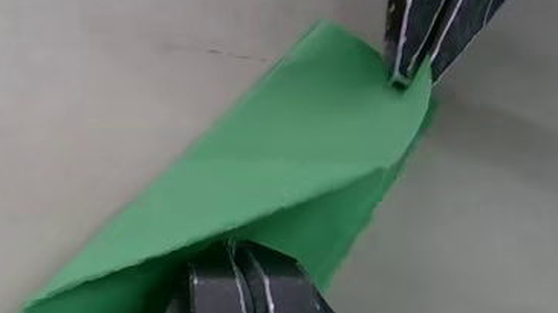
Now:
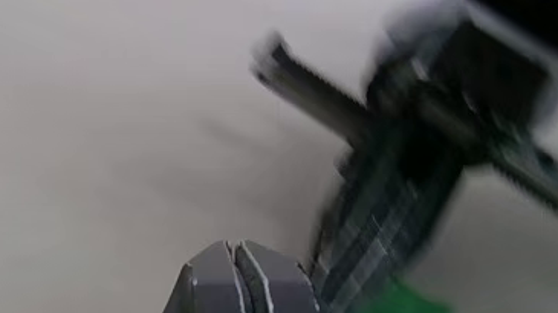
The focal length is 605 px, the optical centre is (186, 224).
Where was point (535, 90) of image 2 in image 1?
moved
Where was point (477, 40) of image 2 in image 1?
out of view
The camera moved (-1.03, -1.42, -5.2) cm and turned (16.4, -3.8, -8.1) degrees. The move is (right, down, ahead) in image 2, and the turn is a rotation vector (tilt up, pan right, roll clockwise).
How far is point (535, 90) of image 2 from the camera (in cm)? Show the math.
In image 1: it moved, so can't triangulate
Depth ≈ 17.1 cm
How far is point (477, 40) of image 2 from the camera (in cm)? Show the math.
In image 1: out of view, so can't triangulate
Depth ≈ 17.1 cm
